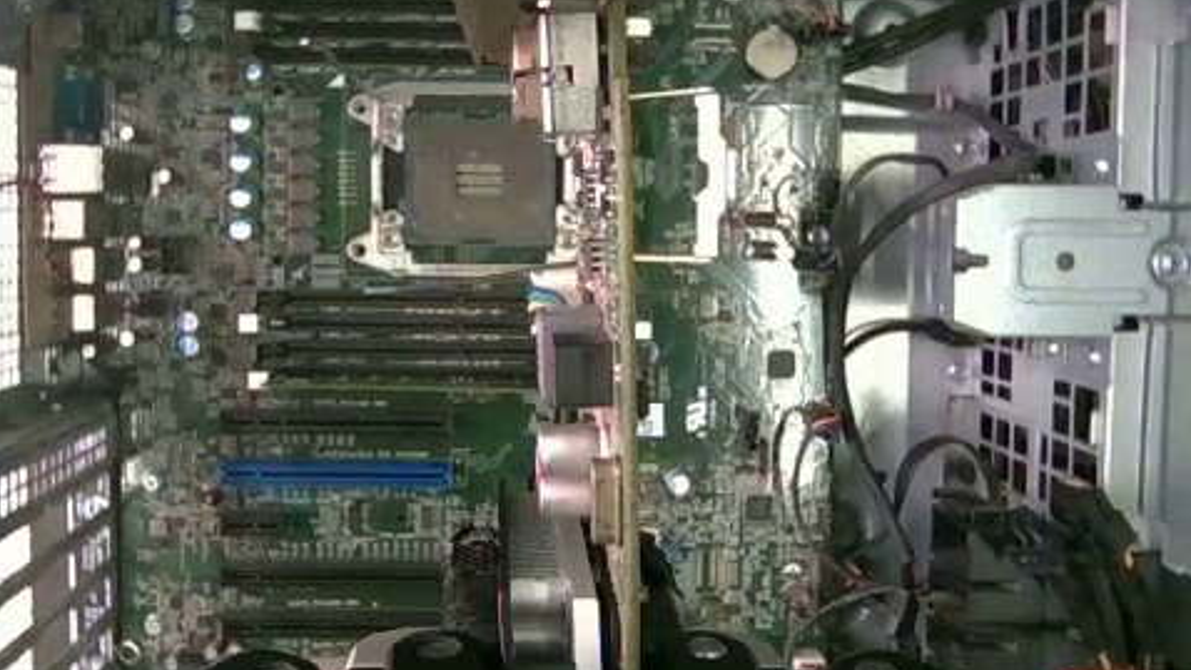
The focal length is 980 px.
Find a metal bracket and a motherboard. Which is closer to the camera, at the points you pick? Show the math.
Metal bracket: at (1055, 262), depth: about 30.9 cm
Motherboard: at (325, 245), depth: about 38.5 cm
Comparison: 30.9 < 38.5
Closer to the camera: metal bracket
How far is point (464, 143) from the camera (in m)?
0.382
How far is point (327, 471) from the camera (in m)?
0.384
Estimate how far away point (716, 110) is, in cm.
33.6
